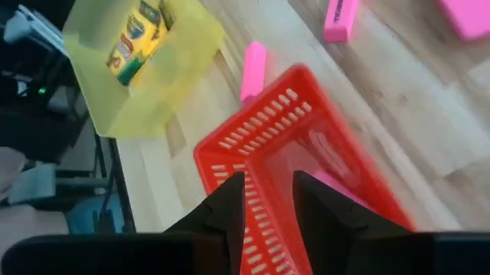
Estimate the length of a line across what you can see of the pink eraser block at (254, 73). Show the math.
Real size ≈ 2.1 cm
Edge pixels: (243, 72), (264, 74)
Size in the image = √((264 - 243)² + (74 - 72)²) = 21 px
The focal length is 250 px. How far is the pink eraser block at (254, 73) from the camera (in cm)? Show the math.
Distance from the camera = focal length × real size / size in the image = 250 × 2.1 / 21 = 25.0 cm
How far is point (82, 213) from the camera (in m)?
0.827
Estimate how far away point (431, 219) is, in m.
0.159
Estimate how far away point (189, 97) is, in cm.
30.8
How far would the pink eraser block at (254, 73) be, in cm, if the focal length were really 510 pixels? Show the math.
Distance from the camera = focal length × real size / size in the image = 510 × 2.1 / 21 = 51.0 cm
